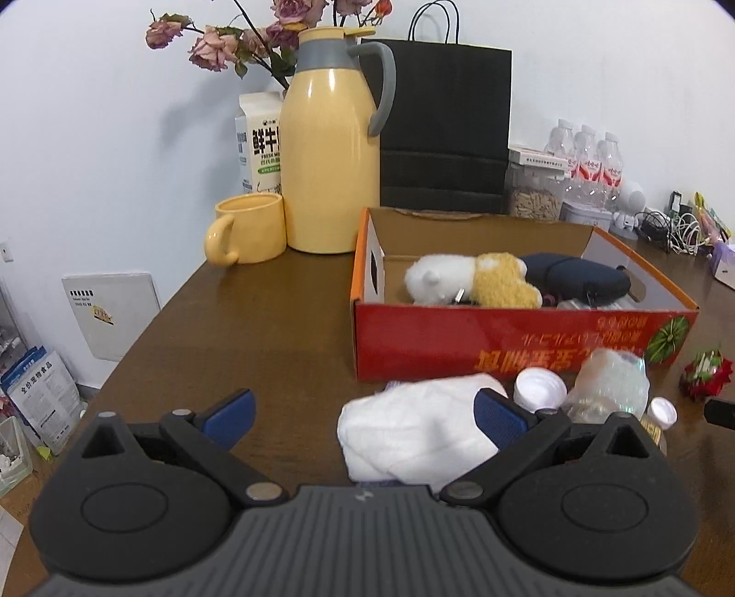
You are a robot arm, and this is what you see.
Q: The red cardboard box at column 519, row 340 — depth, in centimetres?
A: 22.2 cm
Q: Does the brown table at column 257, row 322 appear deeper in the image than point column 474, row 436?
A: yep
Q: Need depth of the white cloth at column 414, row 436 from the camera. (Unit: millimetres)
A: 189 mm
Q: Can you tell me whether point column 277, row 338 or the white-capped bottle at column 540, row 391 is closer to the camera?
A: the white-capped bottle at column 540, row 391
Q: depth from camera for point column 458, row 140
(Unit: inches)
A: 19.8 in
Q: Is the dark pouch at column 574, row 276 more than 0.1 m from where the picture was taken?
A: yep
